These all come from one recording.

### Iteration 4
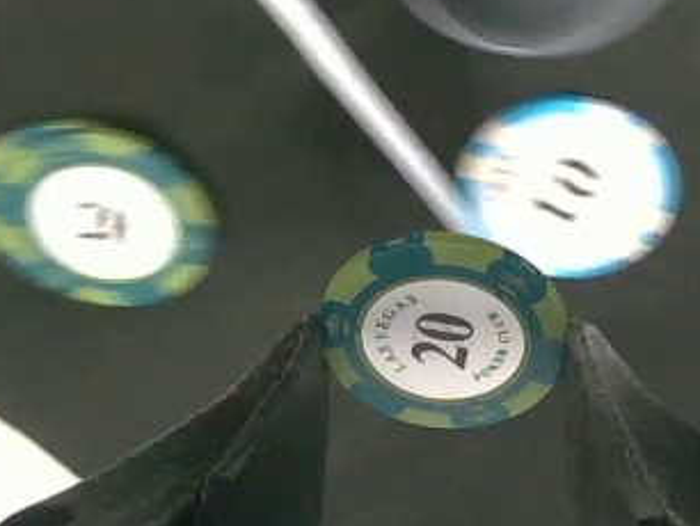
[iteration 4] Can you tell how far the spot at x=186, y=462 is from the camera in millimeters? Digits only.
93

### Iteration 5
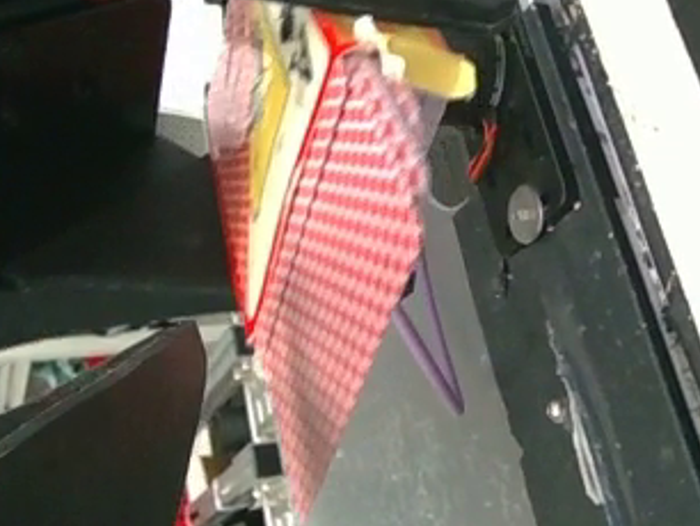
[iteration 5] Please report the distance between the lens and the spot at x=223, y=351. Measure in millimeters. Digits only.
914
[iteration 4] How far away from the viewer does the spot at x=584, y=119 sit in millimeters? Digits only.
164

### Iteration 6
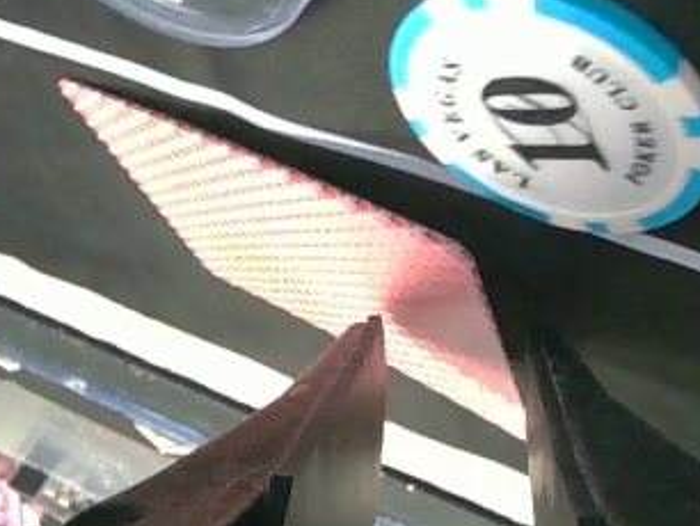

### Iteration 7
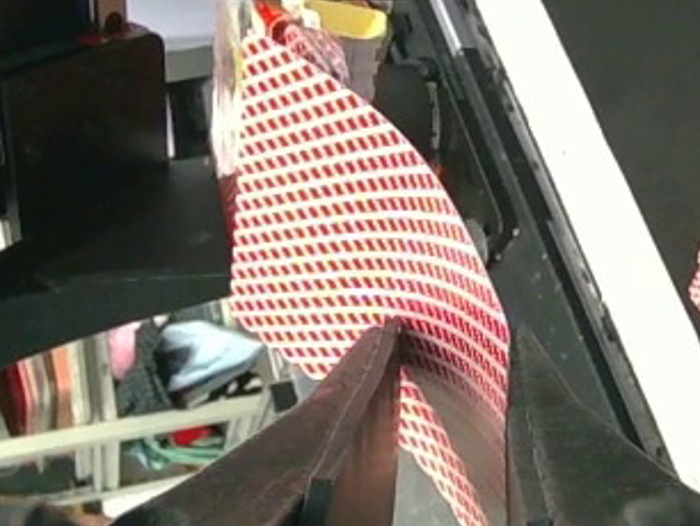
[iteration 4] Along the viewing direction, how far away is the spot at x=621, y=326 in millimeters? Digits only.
193
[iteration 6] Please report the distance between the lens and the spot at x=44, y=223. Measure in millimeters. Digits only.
239
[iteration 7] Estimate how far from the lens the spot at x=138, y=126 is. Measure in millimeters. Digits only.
249
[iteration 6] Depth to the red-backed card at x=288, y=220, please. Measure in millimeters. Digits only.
160
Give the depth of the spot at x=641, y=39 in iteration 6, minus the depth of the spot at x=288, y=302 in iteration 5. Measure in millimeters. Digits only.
-78
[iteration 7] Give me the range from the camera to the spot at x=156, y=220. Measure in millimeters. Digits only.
233
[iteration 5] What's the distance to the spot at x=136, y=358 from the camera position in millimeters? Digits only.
133
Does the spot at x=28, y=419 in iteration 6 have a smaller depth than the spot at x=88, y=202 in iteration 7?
no
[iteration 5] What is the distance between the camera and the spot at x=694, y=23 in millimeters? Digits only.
348
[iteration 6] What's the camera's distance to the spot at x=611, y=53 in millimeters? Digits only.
87
